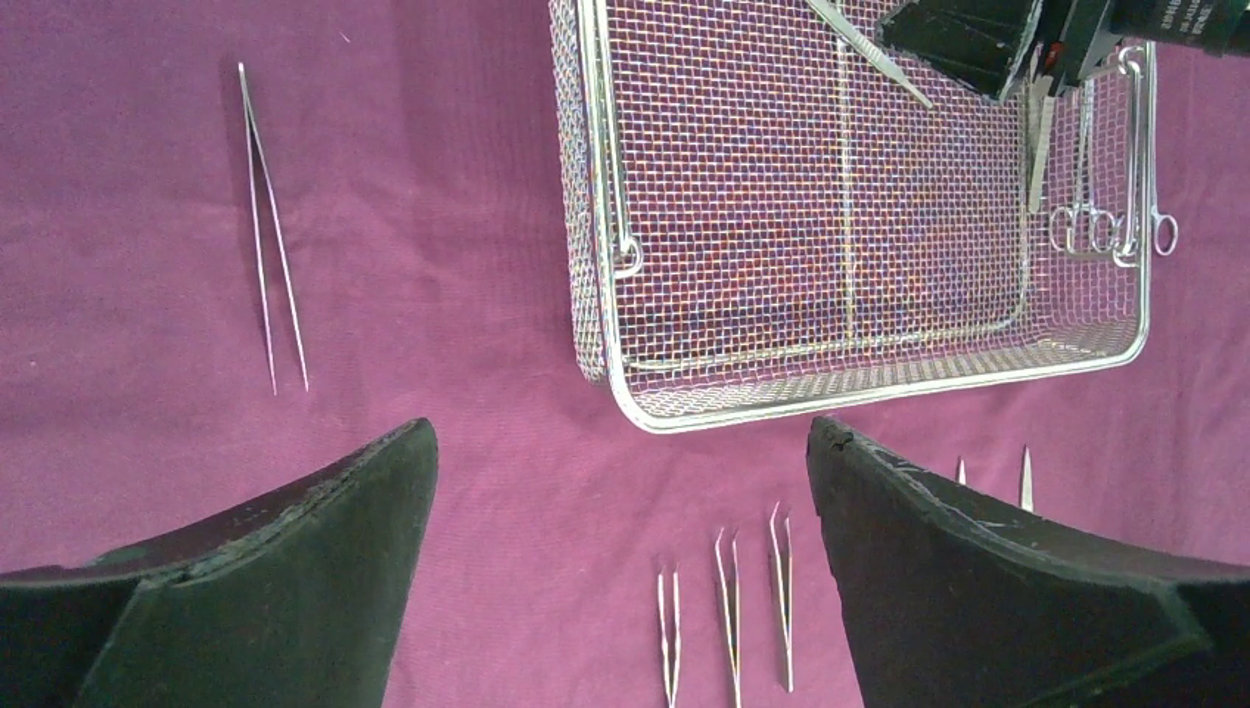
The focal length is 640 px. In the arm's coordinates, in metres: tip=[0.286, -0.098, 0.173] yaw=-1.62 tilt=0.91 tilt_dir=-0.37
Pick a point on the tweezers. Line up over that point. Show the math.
Tweezers: at (249, 114)
Spot straight below the gripper: (497, 383)
Error right in the image ≈ -0.100 m
Error up in the image ≈ 0.113 m
Image right, in the arm's axes = (cos(yaw), sin(yaw)) = (cos(-1.62), sin(-1.62)) = (-0.049, -0.999)
Image up, in the arm's axes = (-sin(yaw), cos(yaw)) = (0.999, -0.049)
Move = error right · image right + error up · image up = -0.100 · (-0.049, -0.999) + 0.113 · (0.999, -0.049) = (0.118, 0.094) m
Target = tip + move = (0.286, -0.098) + (0.118, 0.094) = (0.404, -0.004) m
Length of the move = √(0.118² + 0.094²) = 0.151 m
Lined up already (within 0.02 m)? 0.151 ≥ 0.02, so no
